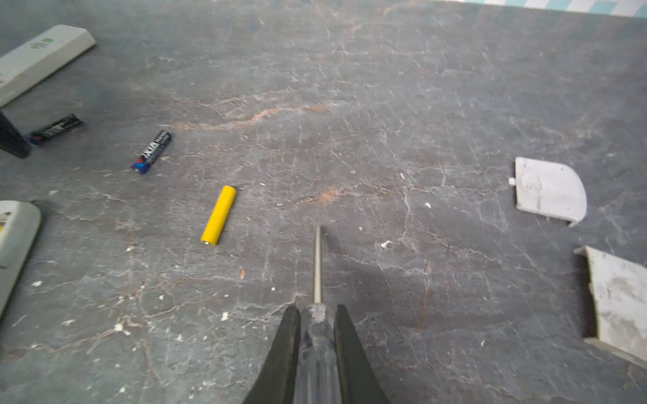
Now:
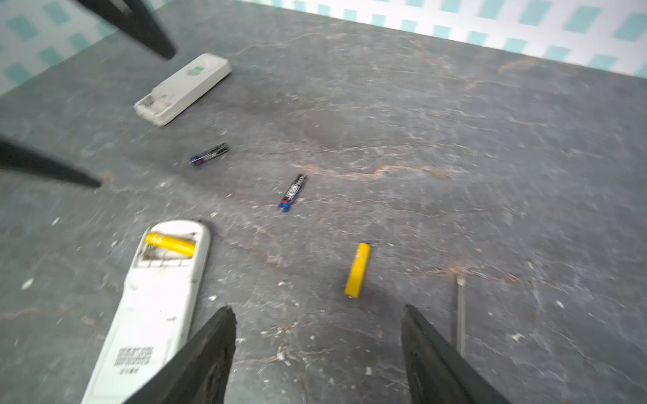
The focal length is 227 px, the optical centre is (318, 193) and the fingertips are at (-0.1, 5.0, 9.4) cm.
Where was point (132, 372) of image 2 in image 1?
out of view
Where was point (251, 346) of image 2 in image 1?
[83, 325]
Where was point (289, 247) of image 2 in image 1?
[144, 209]
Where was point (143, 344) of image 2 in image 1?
out of view
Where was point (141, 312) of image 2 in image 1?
out of view
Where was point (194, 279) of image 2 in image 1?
[3, 265]
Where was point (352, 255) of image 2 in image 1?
[216, 201]
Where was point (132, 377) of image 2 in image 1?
out of view
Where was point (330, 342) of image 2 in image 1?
[183, 297]
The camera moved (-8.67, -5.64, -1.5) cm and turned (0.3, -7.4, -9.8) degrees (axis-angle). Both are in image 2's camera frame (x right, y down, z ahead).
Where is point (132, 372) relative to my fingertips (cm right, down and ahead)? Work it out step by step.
Same point in image 1: out of view, so can't triangulate
Depth ≈ 15.7 cm
Right of the camera ≈ -12.9 cm
Down from the camera ≈ 11.7 cm
Offset = (right, down, depth) - fingertips = (-12.9, 11.7, 15.7) - (-0.1, 5.0, 9.4) = (-12.8, 6.7, 6.3) cm
If I closed now, would that point be between the fingertips? no
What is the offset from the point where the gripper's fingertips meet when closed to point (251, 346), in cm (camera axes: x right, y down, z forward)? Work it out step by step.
Same point in image 1: (83, 325)
Lens distortion: small
Without the rotation = (83, 325) rotated by (-0.3, 7.4, 9.8) degrees = (120, 276)
Disparity in x = 120 - 251 = -131 px
Pixels from centre = 120 - 318 = -198 px
Depth = (focal length × move right - pixels from centre × move ahead) / disparity = (227 × (-8.67) - (-198) × (-1.5)) / (-131) = (-1968.09 - 297) / (-131) = -2265.09 / (-131) = 17.3 cm
Right of the camera ≈ -5.0 cm
Down from the camera ≈ 11.0 cm
Offset = (right, down, depth) - fingertips = (-5.0, 11.0, 17.3) - (-0.1, 5.0, 9.4) = (-4.9, 6.0, 7.9) cm
If I closed now, would that point be between the fingertips? no
